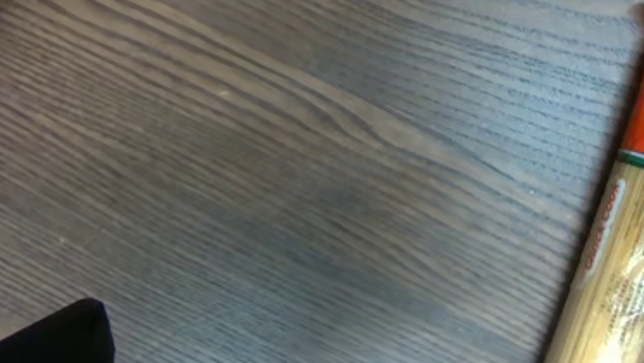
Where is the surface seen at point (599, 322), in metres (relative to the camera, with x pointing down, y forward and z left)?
(0.058, 0.219, -0.113)

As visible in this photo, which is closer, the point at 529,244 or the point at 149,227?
the point at 529,244

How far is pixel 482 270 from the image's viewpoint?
25.1cm

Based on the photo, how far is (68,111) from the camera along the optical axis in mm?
270

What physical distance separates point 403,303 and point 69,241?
0.16 meters

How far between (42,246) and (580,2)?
0.27 meters

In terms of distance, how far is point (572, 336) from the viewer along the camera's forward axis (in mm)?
227

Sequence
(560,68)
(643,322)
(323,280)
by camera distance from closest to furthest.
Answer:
(643,322) < (560,68) < (323,280)

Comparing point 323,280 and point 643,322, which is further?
point 323,280

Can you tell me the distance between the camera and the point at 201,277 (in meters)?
0.27

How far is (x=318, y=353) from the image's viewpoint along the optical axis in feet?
0.88

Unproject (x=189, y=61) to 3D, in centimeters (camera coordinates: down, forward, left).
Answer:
(-5.4, 25.9, 5.9)

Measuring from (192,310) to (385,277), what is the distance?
0.09 meters

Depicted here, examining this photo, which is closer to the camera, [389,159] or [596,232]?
[596,232]

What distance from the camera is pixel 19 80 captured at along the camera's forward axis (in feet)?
0.89

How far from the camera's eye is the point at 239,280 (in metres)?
0.27

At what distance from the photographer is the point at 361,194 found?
25.5 centimetres

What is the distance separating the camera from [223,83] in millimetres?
258

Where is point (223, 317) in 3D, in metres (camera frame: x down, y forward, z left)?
(0.062, 0.272, 0.044)

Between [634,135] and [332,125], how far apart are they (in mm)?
129

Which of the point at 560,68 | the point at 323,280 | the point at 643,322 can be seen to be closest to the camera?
the point at 643,322

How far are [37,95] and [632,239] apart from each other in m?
0.27

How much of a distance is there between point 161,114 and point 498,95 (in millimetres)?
152
